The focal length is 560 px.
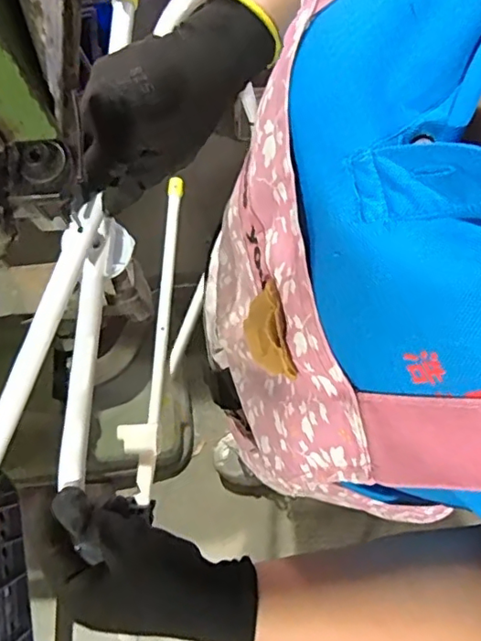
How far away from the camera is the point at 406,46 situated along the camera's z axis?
0.204 m

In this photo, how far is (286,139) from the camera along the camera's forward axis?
0.239m

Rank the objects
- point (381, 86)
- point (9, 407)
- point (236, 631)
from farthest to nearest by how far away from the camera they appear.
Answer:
point (9, 407) > point (236, 631) > point (381, 86)

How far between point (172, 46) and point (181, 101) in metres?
0.038

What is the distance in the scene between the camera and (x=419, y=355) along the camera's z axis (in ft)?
0.646

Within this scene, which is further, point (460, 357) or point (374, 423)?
point (374, 423)

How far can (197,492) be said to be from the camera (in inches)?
53.08

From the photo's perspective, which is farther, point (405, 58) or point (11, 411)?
point (11, 411)

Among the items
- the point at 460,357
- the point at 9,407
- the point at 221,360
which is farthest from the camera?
the point at 221,360

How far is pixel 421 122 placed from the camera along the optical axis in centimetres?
20.4

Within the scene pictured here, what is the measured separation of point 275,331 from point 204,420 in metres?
1.140

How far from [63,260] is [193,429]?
41.02 inches

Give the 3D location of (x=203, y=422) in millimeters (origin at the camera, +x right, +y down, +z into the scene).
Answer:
(-90, 245, 1379)

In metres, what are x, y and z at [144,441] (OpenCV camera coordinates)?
(-0.097, 0.119, 0.571)

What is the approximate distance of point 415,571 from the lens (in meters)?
0.351

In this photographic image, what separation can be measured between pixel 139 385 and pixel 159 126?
105.8 cm

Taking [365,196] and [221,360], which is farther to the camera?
[221,360]

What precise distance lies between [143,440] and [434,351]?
1.396 feet

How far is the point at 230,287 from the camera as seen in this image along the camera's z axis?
15.96 inches

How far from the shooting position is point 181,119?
0.332 m

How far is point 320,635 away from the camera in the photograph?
1.142ft

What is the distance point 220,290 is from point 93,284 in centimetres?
9.3

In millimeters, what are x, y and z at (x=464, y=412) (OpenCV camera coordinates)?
(77, 31, 195)
